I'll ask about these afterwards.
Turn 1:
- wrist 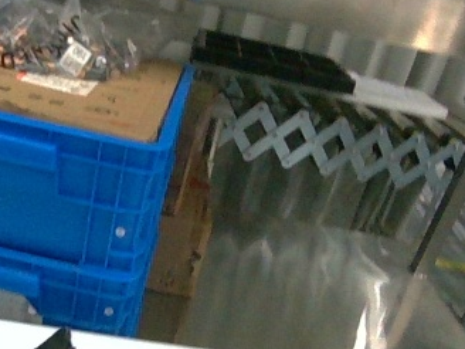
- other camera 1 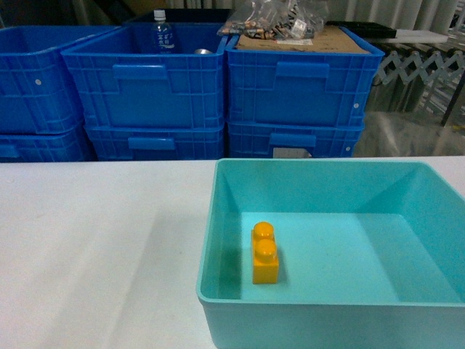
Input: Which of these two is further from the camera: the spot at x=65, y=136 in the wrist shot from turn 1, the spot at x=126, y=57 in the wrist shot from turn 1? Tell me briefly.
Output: Probably the spot at x=126, y=57 in the wrist shot from turn 1.
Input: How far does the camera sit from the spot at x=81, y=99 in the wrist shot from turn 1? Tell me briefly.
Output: Somewhere near 0.631 m.
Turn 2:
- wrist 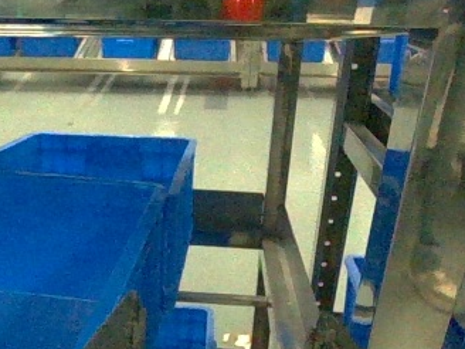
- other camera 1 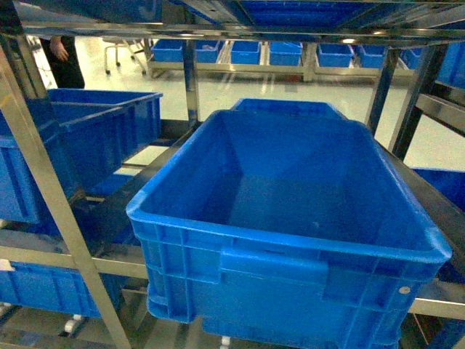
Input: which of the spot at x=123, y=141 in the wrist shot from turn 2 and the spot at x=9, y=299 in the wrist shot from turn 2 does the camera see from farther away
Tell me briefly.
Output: The spot at x=123, y=141 in the wrist shot from turn 2 lies farther out.
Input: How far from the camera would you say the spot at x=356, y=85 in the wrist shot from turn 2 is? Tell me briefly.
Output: I'd say 0.945 m.
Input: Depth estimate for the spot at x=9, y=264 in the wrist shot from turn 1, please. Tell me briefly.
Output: 0.603 m, roughly.
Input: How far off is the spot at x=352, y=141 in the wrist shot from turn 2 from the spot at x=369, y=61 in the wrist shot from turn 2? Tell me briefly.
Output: 0.158 m or so.
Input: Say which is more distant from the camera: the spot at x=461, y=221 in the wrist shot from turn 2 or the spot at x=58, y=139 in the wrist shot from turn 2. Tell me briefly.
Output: The spot at x=58, y=139 in the wrist shot from turn 2 is more distant.
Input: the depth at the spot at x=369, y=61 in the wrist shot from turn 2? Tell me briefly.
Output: 0.921 m from the camera.
